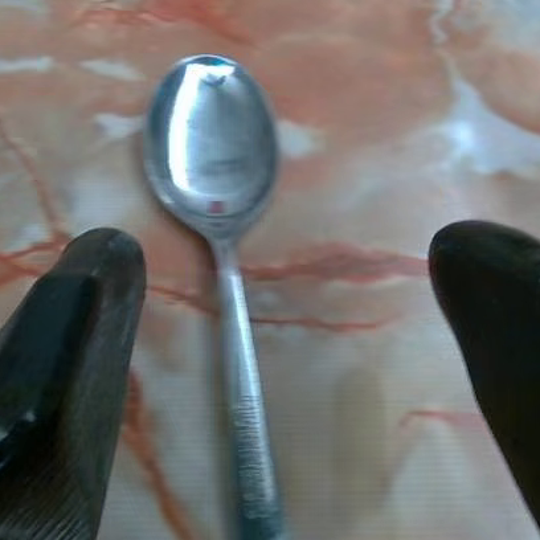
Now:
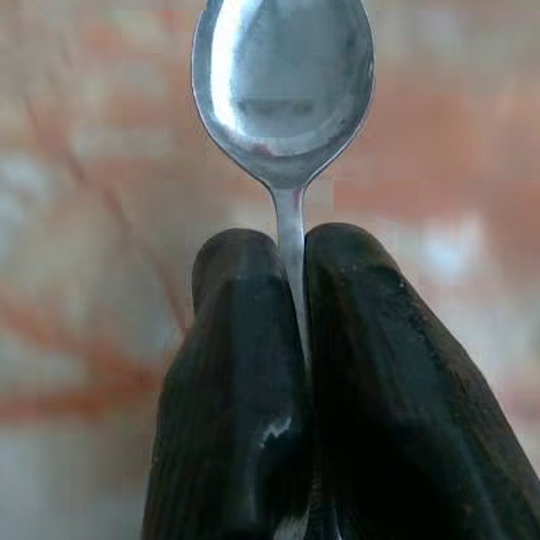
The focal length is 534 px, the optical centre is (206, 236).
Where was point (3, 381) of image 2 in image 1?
out of view
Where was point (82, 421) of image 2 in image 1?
out of view
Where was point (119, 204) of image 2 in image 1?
[2, 123]
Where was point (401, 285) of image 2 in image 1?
on the gripper
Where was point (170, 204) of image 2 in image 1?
[48, 119]
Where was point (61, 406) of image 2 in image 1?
out of view
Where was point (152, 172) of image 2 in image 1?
[34, 93]
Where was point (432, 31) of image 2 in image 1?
out of view
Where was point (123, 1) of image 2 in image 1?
out of view
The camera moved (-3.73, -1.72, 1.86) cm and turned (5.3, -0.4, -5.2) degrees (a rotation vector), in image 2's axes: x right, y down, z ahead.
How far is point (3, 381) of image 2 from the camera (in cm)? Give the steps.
In image 1: out of view, so can't triangulate
Depth ≈ 12.5 cm
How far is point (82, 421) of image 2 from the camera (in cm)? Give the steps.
In image 1: out of view, so can't triangulate
Depth ≈ 12.0 cm
